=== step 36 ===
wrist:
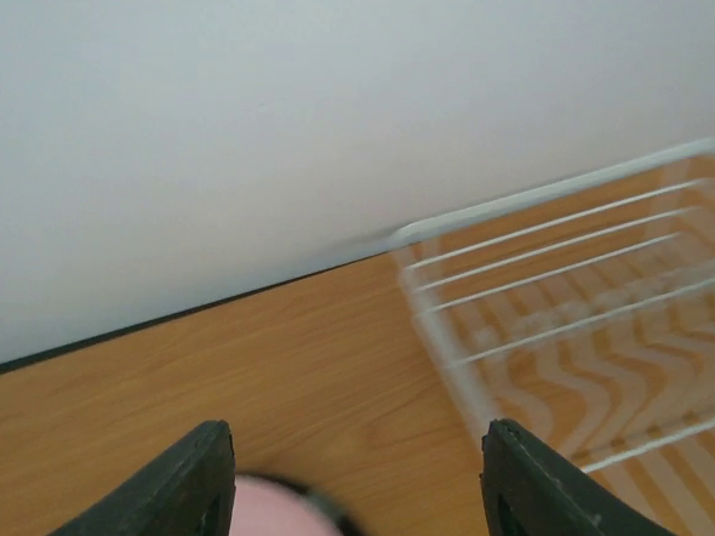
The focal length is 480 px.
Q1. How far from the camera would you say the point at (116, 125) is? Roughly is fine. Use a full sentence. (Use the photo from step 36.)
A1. The distance between the lens and the point at (116, 125) is 0.38 m.

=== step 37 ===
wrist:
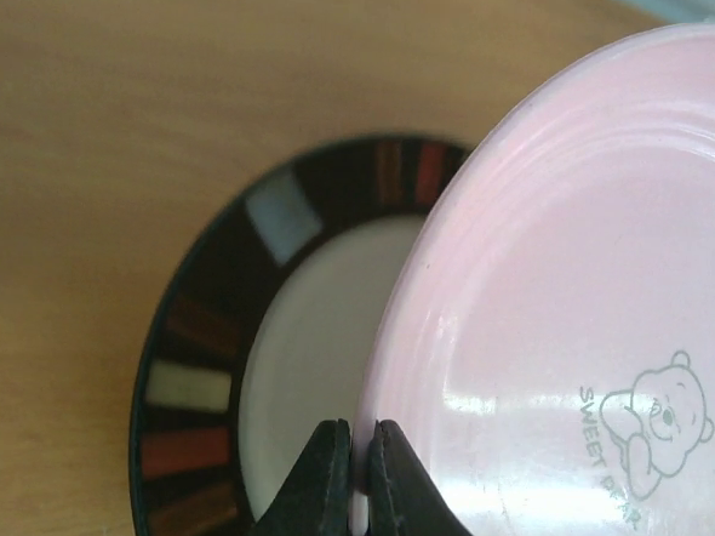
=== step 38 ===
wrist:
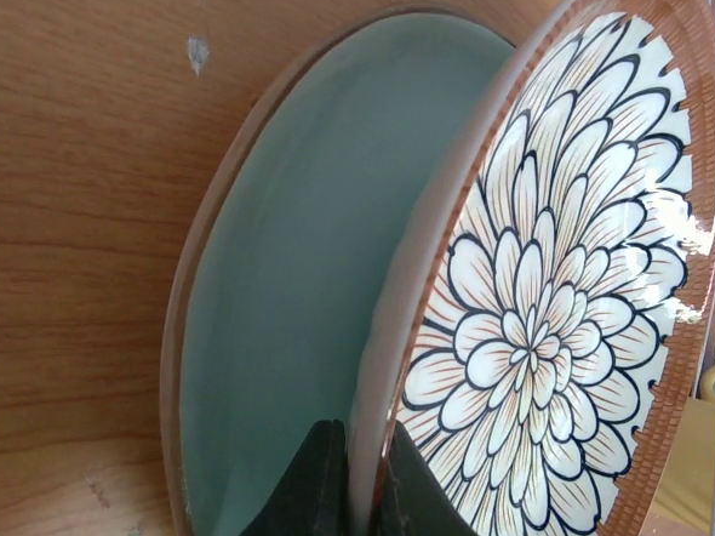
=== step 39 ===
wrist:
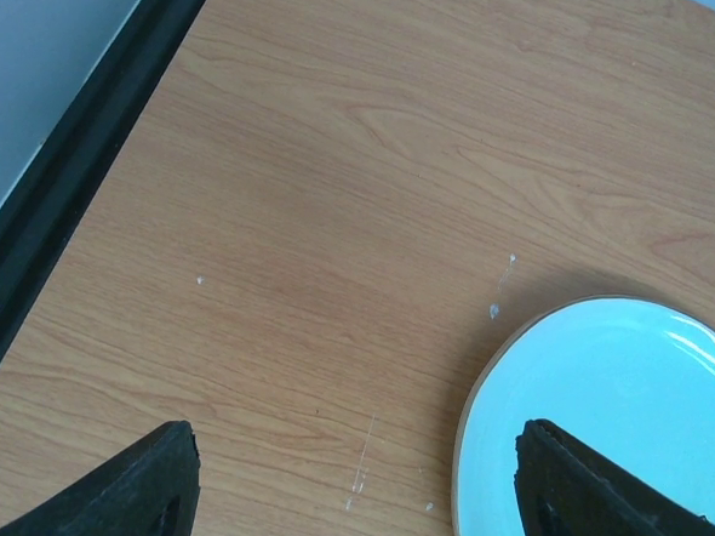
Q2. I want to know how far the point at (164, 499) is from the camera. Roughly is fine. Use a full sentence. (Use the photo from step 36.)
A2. As far as I can tell, the point at (164, 499) is 0.06 m from the camera.

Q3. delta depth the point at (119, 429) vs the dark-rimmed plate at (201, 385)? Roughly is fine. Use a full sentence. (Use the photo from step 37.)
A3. Along the optical axis, the point at (119, 429) is offset behind the dark-rimmed plate at (201, 385) by 0.03 m.

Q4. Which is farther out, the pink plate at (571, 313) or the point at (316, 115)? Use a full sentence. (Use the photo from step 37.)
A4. Between the pink plate at (571, 313) and the point at (316, 115), the object deeper in the scene is the point at (316, 115).

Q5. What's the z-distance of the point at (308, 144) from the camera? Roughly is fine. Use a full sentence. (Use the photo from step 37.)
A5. The image puts the point at (308, 144) at a depth of 0.24 m.

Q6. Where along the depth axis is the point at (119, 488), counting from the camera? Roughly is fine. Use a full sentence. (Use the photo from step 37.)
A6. From where the picture was taken, the point at (119, 488) is about 0.17 m away.

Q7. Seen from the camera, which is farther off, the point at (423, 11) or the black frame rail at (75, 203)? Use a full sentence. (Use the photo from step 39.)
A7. Seen from the camera, of the point at (423, 11) and the black frame rail at (75, 203) the further one is the point at (423, 11).

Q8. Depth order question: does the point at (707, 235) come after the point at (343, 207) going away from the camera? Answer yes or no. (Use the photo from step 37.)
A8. No

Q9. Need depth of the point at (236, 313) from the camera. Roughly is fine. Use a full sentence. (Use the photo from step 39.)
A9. The range from the camera to the point at (236, 313) is 0.24 m.

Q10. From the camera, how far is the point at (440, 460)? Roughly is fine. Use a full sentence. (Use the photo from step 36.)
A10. The distance from the camera to the point at (440, 460) is 0.36 m.

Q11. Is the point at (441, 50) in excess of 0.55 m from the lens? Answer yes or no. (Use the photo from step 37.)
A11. No

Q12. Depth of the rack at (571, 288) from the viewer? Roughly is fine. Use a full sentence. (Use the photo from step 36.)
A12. The image puts the rack at (571, 288) at a depth of 0.46 m.

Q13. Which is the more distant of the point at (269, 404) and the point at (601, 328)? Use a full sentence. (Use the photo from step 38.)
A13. For the point at (269, 404) versus the point at (601, 328), the deeper object is the point at (601, 328).

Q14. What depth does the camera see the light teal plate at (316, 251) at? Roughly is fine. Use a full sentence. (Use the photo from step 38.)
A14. The light teal plate at (316, 251) lies at roughly 0.11 m from the camera.

